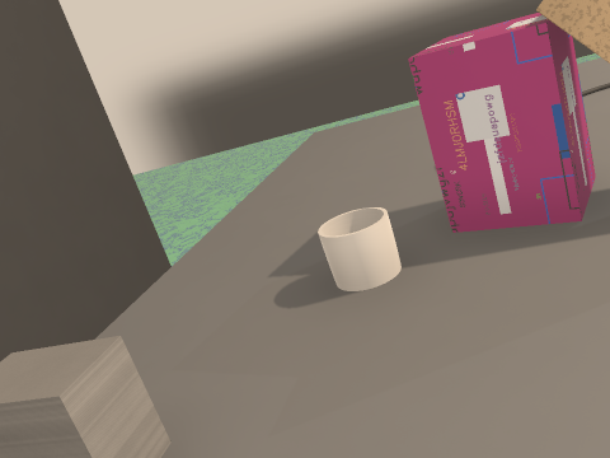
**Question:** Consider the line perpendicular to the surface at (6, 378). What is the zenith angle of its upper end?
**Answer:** Around 0 deg

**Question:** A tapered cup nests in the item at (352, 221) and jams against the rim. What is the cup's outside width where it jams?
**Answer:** Around 3.7 cm

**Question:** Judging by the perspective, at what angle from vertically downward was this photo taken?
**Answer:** Around 73 deg

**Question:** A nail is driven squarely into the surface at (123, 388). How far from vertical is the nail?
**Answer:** Around 90 deg

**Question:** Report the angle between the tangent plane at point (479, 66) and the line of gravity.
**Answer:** Around 0 deg

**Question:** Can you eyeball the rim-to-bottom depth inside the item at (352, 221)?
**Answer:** Around 2.8 cm

